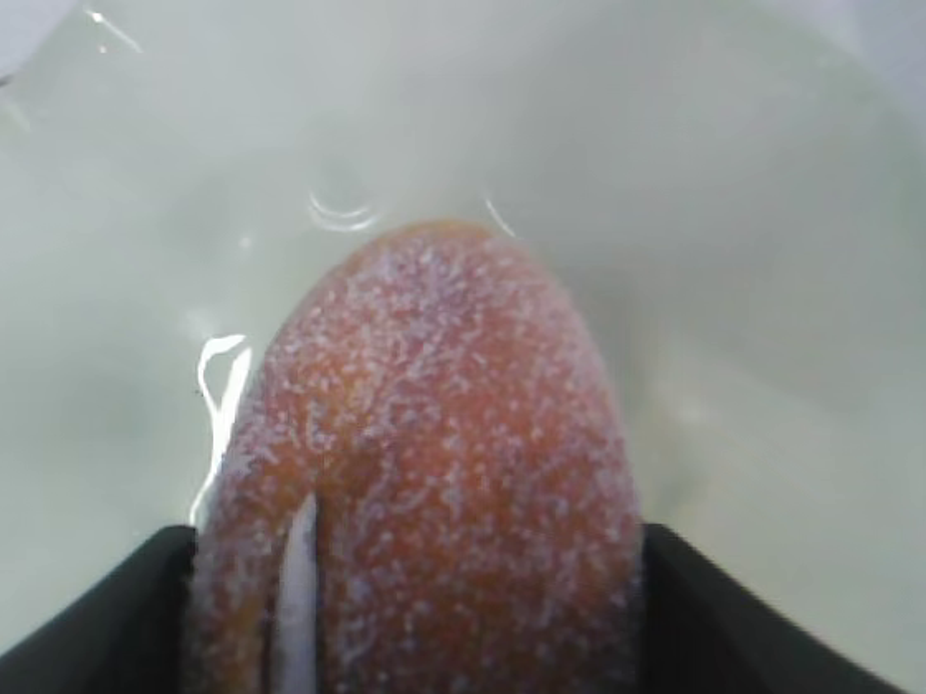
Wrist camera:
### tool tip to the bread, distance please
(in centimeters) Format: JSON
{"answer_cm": 3.5}

